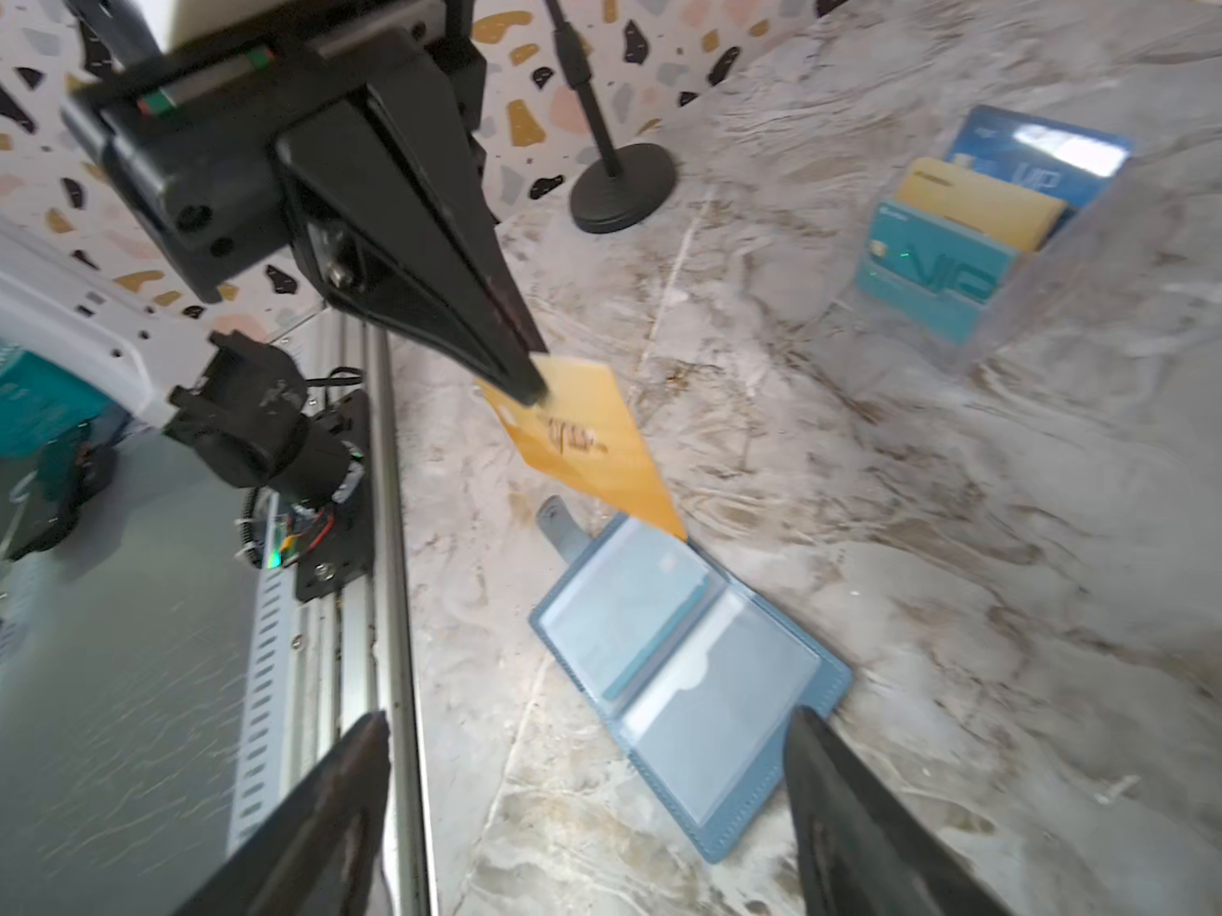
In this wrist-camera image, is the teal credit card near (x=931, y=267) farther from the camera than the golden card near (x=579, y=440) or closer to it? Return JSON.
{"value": "farther"}
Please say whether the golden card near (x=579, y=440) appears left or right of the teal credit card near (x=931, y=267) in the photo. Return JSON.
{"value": "left"}
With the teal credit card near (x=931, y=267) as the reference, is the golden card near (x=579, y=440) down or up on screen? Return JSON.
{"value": "down"}
